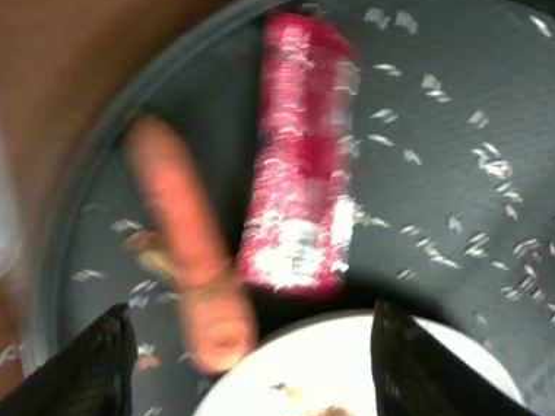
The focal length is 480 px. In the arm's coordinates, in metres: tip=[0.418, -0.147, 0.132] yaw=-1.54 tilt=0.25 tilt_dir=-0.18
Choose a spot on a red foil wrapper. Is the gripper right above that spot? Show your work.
Red foil wrapper: at (298, 152)
Going straight down, the gripper lands at: (239, 170)
Gap right in the image ~ 0.025 m
Gap up in the image ~ 0.011 m
Image right, in the arm's axes = (cos(yaw), sin(yaw)) = (cos(-1.54), sin(-1.54)) = (0.031, -1.000)
Image up, in the arm's axes = (-sin(yaw), cos(yaw)) = (1.000, 0.031)
Move = gap right * image right + gap up * image up = 0.025 * (0.031, -1.000) + 0.011 * (1.000, 0.031) = (0.012, -0.025) m
Goal = tip + move = (0.418, -0.147) + (0.012, -0.025) = (0.430, -0.172) m
Length of the move = sqrt(0.012**2 + (-0.025)**2) = 0.028 m
Lined up (within 0.02 m)? 0.028 >= 0.02, so no
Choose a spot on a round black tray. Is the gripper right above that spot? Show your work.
Round black tray: at (519, 86)
Going straight down, the gripper lands at: (239, 170)
Gap right in the image ~ 0.133 m
Gap up in the image ~ 0.040 m
Image right, in the arm's axes = (cos(yaw), sin(yaw)) = (cos(-1.54), sin(-1.54)) = (0.031, -1.000)
Image up, in the arm's axes = (-sin(yaw), cos(yaw)) = (1.000, 0.031)
Move = gap right * image right + gap up * image up = 0.133 * (0.031, -1.000) + 0.040 * (1.000, 0.031) = (0.044, -0.132) m
Goal = tip + move = (0.418, -0.147) + (0.044, -0.132) = (0.462, -0.279) m
Length of the move = sqrt(0.044**2 + (-0.132)**2) = 0.139 m
Lined up (within 0.02 m)? 0.139 >= 0.02, so no
